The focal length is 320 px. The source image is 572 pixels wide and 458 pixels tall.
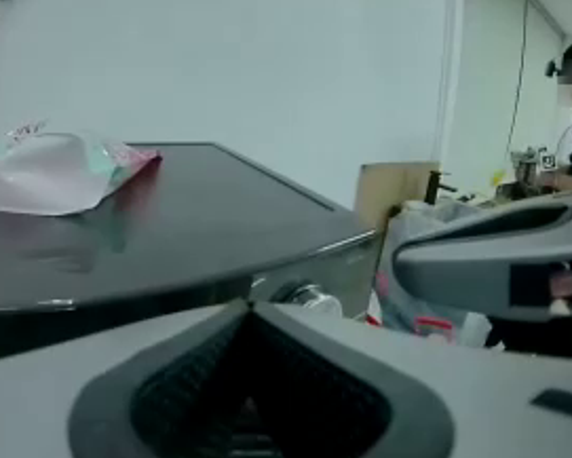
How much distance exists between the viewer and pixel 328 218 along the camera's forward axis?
1.114 ft

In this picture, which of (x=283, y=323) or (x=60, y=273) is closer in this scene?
(x=283, y=323)

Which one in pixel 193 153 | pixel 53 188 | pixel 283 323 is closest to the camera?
pixel 283 323

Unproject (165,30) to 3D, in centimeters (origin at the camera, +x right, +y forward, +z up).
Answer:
(-33.5, 73.0, 55.1)

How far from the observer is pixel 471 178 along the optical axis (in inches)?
89.76

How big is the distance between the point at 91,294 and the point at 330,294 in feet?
0.660

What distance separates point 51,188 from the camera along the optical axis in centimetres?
25.0

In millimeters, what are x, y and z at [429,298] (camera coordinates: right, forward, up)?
(63, 140, -32)

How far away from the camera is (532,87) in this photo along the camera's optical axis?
8.623ft

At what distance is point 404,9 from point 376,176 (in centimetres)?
77.0

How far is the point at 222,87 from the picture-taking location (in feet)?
2.927

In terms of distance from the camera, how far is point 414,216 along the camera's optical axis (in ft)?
4.636

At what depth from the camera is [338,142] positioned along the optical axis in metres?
1.232

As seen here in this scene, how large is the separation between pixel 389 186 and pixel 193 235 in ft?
4.415

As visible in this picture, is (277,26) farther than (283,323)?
Yes

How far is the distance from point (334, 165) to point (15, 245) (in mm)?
1171

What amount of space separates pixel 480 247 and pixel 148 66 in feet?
2.955

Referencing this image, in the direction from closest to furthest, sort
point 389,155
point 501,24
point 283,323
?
point 283,323
point 389,155
point 501,24

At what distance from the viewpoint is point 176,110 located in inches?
33.43

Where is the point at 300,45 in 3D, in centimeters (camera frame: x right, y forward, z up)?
(6.5, 97.2, 62.6)

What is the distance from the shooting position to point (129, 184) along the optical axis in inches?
14.60

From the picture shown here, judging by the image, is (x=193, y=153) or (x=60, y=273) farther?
(x=193, y=153)

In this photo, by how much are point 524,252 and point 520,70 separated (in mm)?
3304
